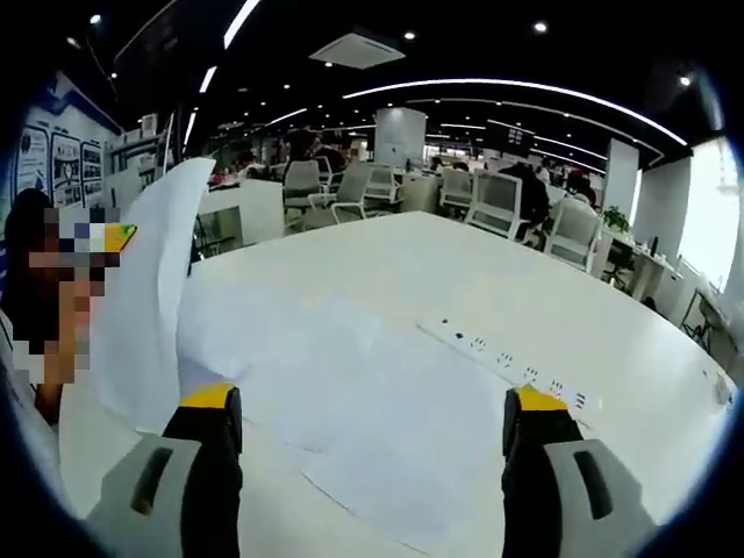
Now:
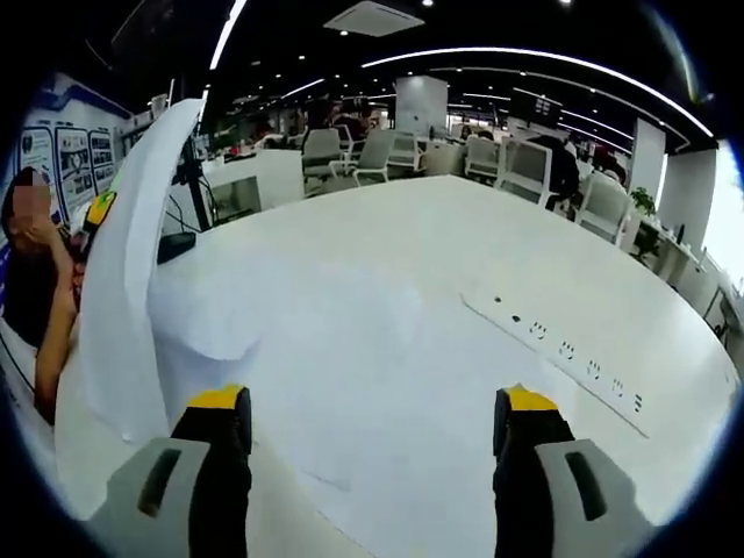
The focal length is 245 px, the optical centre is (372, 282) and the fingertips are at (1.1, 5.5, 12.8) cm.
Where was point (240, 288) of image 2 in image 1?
[234, 315]
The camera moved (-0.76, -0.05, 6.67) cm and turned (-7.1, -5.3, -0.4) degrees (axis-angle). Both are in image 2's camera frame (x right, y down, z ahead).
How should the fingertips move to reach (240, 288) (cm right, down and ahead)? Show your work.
Match in image 1: (234, 315)
Lens distortion: too large to triangulate
Depth by eye ~ 27.6 cm
Right of the camera ~ -16.7 cm
Down from the camera ~ 0.8 cm
Offset = (right, down, depth) - fingertips = (-16.7, 0.8, 27.6) - (1.1, 5.5, 12.8) = (-17.8, -4.7, 14.8) cm
Between the fingers? no
